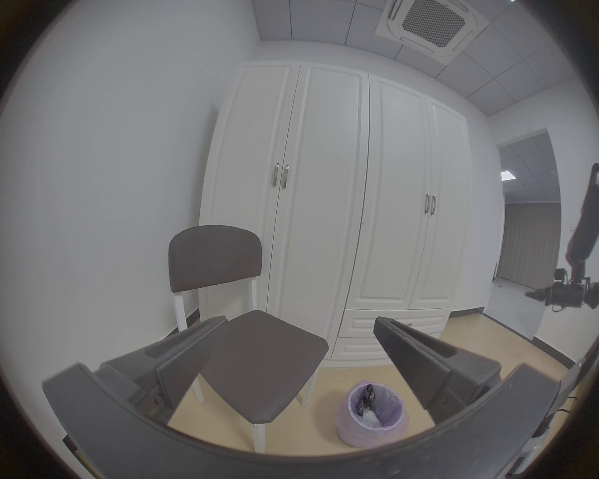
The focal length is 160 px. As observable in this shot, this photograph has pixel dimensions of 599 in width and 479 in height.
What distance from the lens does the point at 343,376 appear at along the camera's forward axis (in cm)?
76.5

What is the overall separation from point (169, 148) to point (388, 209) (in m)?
1.17

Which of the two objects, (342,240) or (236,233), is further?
(342,240)

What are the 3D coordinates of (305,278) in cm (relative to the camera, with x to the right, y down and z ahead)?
(3.3, 18.3, 76.8)

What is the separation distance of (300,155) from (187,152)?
0.70 metres

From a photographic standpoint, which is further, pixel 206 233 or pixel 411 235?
pixel 411 235

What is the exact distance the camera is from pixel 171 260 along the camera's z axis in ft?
1.26

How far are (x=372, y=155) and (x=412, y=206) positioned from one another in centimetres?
33.3

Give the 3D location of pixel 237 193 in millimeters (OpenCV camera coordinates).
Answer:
(-290, -222, 725)

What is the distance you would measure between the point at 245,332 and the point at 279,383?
0.789ft

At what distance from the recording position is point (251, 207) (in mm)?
732

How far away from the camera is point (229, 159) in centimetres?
70.7

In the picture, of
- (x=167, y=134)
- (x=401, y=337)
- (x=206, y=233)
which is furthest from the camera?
(x=167, y=134)

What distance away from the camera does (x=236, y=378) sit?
12.60 inches

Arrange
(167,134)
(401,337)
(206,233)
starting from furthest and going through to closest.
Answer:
(167,134)
(206,233)
(401,337)

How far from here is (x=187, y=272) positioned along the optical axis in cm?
42.1

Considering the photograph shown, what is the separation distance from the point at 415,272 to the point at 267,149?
995 mm

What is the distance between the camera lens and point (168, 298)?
77.6 centimetres

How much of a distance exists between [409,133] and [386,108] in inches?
7.24

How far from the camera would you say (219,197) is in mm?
729

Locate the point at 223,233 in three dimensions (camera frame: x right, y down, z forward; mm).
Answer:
(-264, -25, 537)

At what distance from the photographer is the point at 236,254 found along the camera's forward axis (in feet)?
1.91
